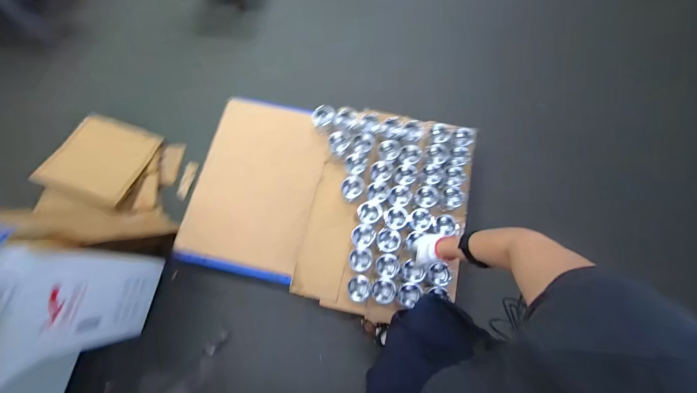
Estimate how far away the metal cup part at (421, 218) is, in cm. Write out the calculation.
Edges: (420, 207), (420, 231)
Actual span ≈ 10.0 cm
Span in pixels = 231 − 207 = 24 px
Focal length ≈ 290 px
Distance = focal length × actual span ÷ span in pixels = 290 × 10.0 ÷ 24 = 120.8 cm
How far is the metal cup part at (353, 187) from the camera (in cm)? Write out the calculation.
Edges: (352, 175), (352, 201)
Actual span ≈ 11.5 cm
Span in pixels = 201 − 175 = 26 px
Distance = focal length × actual span ÷ span in pixels = 290 × 11.5 ÷ 26 = 128.3 cm
